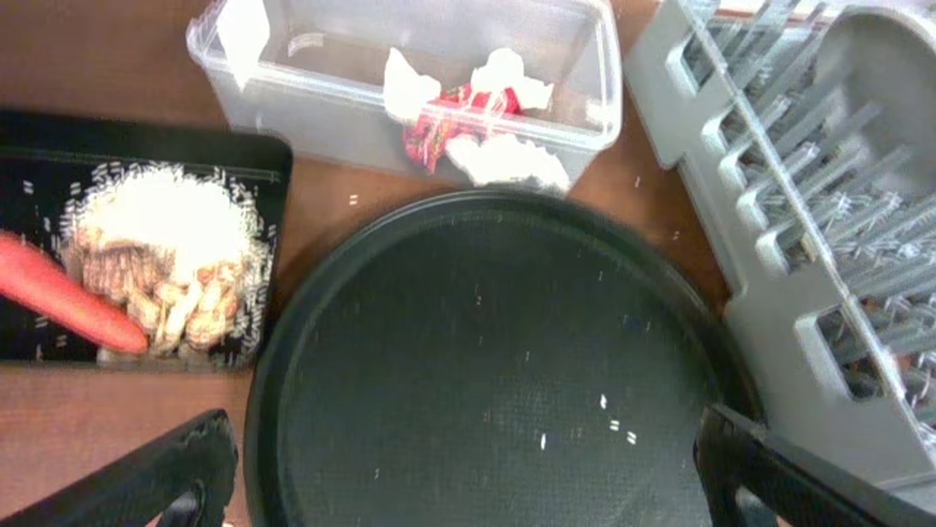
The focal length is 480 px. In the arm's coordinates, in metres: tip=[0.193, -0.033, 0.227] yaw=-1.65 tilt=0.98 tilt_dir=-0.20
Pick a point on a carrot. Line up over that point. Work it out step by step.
Carrot: at (37, 286)
Where the gripper would land: (398, 497)
Offset right in the image ≈ -0.226 m
Offset up in the image ≈ 0.107 m
Image right, in the arm's axes = (cos(yaw), sin(yaw)) = (cos(-1.65), sin(-1.65)) = (-0.079, -0.997)
Image up, in the arm's axes = (-sin(yaw), cos(yaw)) = (0.997, -0.079)
Move = offset right × image right + offset up × image up = -0.226 × (-0.079, -0.997) + 0.107 × (0.997, -0.079) = (0.125, 0.217) m
Goal = tip + move = (0.193, -0.033) + (0.125, 0.217) = (0.318, 0.184) m
Length of the move = √(0.125² + 0.217²) = 0.250 m
Lined up before moving (within 0.02 m)? 0.250 ≥ 0.02, so no
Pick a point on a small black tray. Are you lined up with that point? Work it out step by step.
Small black tray: at (56, 147)
Where the gripper would land: (398, 497)
Offset right in the image ≈ -0.276 m
Offset up in the image ≈ 0.231 m
Image right, in the arm's axes = (cos(yaw), sin(yaw)) = (cos(-1.65), sin(-1.65)) = (-0.079, -0.997)
Image up, in the arm's axes = (-sin(yaw), cos(yaw)) = (0.997, -0.079)
Move = offset right × image right + offset up × image up = -0.276 × (-0.079, -0.997) + 0.231 × (0.997, -0.079) = (0.252, 0.257) m
Goal = tip + move = (0.193, -0.033) + (0.252, 0.257) = (0.445, 0.224) m
Length of the move = √(0.252² + 0.257²) = 0.360 m
Lined up (within 0.02 m)? 0.360 ≥ 0.02, so no
